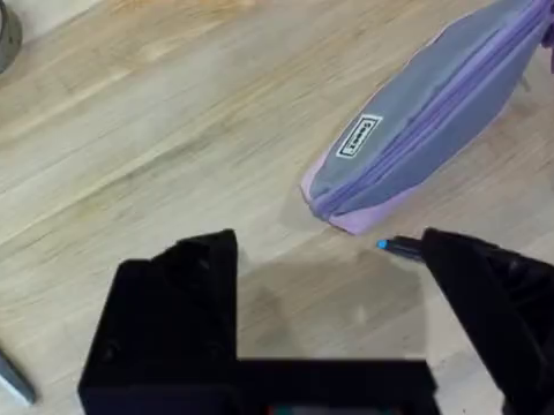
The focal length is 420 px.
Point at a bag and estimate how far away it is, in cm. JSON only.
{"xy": [438, 104], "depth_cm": 27.7}
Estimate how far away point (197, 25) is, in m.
0.419
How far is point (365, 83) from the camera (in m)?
0.389
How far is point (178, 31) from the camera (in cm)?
42.0
